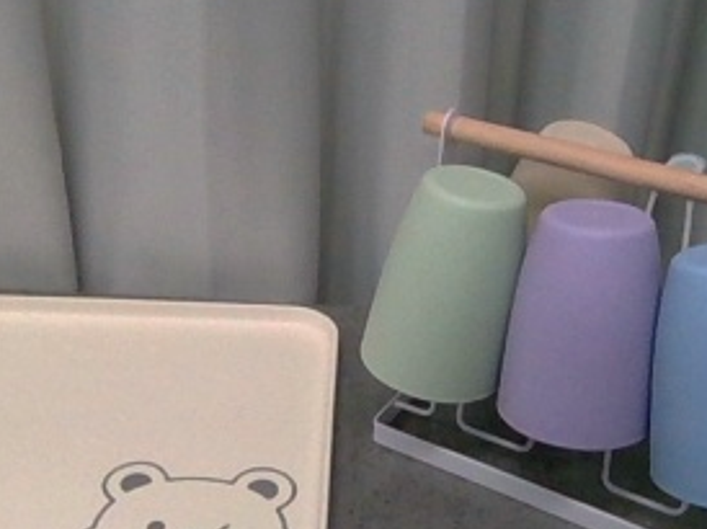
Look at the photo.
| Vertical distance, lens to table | 14.5 inches |
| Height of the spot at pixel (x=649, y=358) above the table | 4.2 inches |
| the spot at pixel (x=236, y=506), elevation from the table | 0.0 inches |
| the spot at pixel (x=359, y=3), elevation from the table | 8.3 inches |
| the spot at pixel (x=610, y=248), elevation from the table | 6.3 inches |
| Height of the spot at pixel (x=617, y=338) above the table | 4.6 inches |
